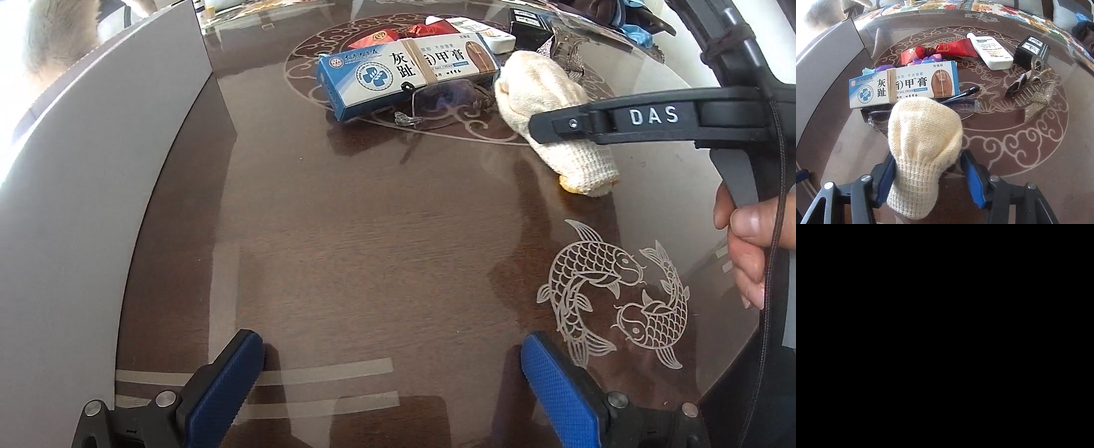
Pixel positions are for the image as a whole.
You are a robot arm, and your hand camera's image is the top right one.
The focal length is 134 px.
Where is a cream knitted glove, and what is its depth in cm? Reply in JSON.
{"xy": [925, 142], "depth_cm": 9.1}
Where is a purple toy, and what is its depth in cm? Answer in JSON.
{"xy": [925, 60], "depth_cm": 18.1}
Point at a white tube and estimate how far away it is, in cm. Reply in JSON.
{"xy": [992, 53], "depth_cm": 17.9}
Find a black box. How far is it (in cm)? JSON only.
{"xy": [1032, 49], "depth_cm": 15.1}
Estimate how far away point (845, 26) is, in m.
0.212
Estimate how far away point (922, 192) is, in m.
0.086
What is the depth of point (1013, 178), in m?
0.104
